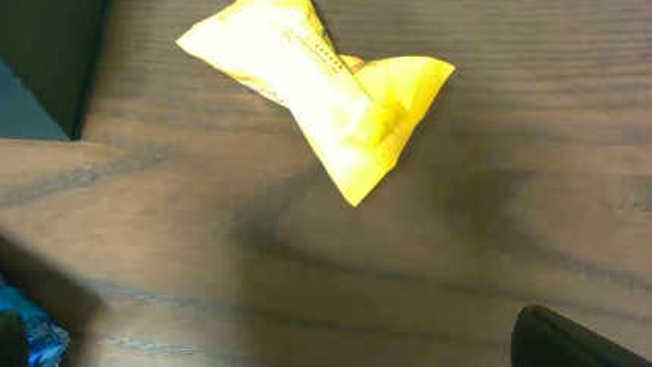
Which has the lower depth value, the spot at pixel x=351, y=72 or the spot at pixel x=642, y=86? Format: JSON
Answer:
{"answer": "spot at pixel x=351, y=72"}
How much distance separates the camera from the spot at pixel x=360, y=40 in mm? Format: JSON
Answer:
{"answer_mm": 245}
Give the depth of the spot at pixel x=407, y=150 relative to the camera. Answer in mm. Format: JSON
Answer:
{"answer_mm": 226}
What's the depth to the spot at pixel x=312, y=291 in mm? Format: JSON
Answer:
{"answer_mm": 201}
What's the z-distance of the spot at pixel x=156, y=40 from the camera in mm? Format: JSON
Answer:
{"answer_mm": 235}
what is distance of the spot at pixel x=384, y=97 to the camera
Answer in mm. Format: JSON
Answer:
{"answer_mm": 189}
